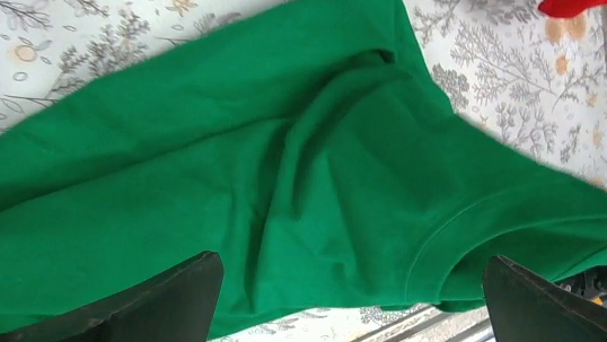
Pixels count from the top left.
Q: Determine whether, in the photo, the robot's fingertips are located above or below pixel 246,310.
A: The robot's fingertips appear above pixel 246,310 in the photo.
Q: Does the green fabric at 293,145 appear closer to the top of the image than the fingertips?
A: Yes.
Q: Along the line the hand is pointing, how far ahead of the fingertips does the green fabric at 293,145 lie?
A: The green fabric at 293,145: 5.3 in.
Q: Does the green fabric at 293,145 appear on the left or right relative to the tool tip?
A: Hmm, left.
